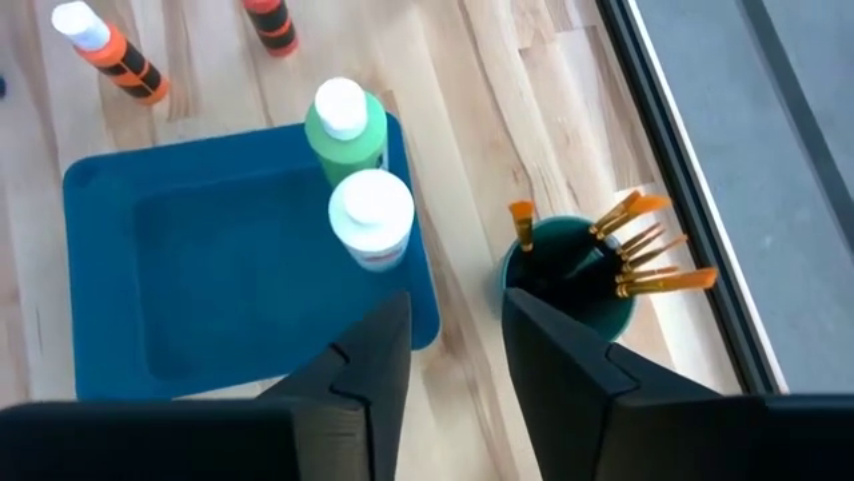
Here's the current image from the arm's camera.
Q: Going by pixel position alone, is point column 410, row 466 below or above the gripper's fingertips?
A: Point column 410, row 466 appears below the gripper's fingertips in the photo.
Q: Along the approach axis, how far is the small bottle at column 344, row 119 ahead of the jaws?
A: The small bottle at column 344, row 119: 14.7 centimetres.
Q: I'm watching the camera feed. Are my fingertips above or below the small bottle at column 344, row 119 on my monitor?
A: In the camera image, the fingertips are below the small bottle at column 344, row 119.
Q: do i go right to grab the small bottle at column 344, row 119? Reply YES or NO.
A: NO
